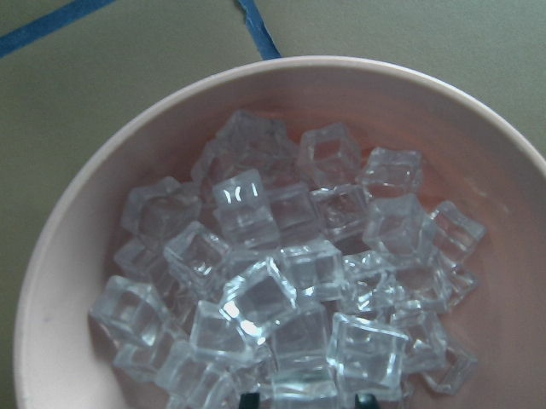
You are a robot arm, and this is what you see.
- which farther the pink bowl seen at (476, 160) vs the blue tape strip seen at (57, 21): The blue tape strip
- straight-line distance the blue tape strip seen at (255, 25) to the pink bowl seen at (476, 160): 0.142 m
